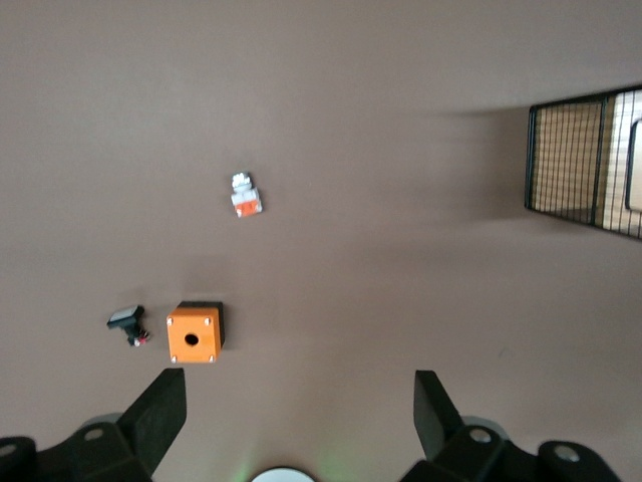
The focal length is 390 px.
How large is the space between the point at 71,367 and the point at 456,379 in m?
0.677

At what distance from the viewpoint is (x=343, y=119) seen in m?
0.581

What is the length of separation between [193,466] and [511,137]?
2.624ft

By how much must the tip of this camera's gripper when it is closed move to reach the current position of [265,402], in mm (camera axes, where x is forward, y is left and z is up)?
(530, 95, -219)

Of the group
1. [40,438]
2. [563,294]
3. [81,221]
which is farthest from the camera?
[40,438]

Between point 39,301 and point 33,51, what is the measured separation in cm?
38.5

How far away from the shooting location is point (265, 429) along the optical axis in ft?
2.324

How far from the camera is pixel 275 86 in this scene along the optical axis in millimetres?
568

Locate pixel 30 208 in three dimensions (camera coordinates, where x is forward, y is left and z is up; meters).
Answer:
(0.605, 0.461, 0.058)

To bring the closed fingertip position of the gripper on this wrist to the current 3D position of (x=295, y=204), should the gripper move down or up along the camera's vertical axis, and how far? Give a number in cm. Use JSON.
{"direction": "up", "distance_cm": 12.6}

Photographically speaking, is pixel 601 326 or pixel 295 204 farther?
pixel 601 326

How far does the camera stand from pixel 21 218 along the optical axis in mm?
608

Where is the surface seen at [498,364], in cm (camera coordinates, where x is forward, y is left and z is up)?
(68.3, -30.7, -21.0)

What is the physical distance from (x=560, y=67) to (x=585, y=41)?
47 millimetres

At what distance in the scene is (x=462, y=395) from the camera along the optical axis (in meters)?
0.697

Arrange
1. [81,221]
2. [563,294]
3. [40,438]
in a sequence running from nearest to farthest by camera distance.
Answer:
[81,221] → [563,294] → [40,438]

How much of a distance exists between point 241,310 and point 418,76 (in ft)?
1.509

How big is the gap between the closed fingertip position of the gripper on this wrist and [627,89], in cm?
46.5

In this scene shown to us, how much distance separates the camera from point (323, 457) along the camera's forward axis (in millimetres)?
725

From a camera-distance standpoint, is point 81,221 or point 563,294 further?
point 563,294

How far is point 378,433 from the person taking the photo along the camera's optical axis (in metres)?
0.714

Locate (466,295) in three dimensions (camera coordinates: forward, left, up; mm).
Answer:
(651, -240, -85)

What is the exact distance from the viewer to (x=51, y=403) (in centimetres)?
68.8

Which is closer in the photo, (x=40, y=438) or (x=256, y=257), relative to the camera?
(x=256, y=257)

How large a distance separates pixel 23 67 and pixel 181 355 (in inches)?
18.80

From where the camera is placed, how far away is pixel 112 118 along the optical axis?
1.885 feet

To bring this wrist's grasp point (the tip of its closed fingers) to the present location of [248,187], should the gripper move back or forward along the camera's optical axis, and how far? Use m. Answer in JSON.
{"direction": "forward", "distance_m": 0.416}
